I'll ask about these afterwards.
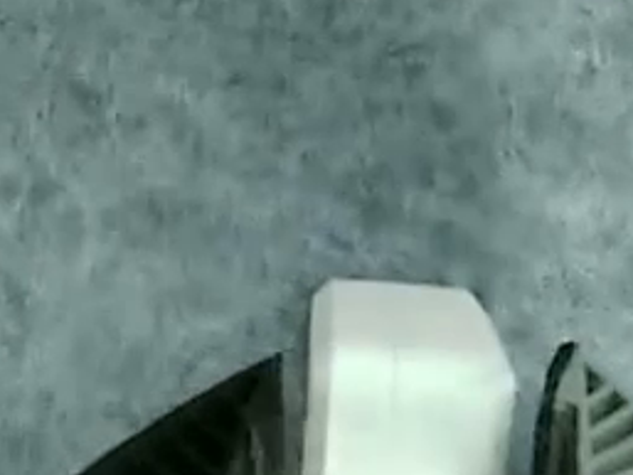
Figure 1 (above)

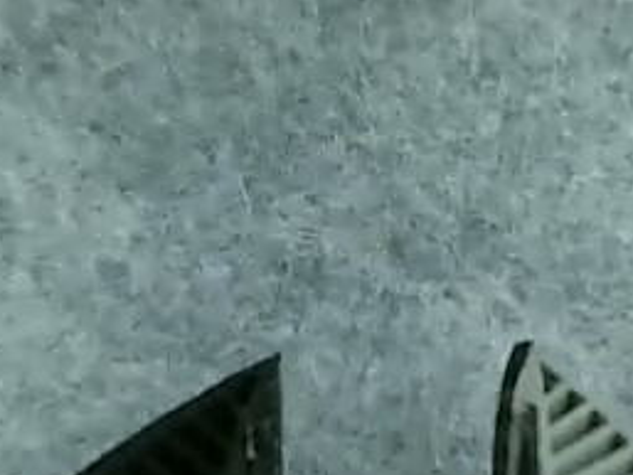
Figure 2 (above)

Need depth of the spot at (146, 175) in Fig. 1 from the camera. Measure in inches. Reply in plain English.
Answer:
Depth: 5.2 inches.
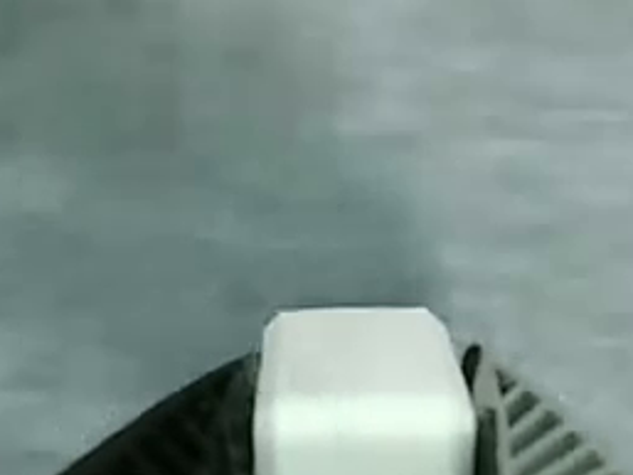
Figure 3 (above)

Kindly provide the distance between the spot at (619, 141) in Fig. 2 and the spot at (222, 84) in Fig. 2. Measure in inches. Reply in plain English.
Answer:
About 2.0 inches apart.
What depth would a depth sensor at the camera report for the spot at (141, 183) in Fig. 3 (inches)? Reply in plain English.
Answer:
About 5.0 inches.
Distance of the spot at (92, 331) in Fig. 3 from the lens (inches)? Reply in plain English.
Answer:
About 5.2 inches from the camera.
